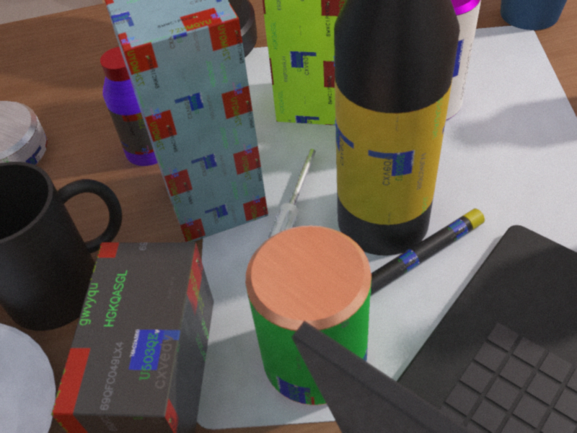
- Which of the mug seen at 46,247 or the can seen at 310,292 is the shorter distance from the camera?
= can
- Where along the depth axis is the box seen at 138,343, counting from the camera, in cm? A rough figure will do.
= 39
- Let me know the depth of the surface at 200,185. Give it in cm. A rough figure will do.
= 49
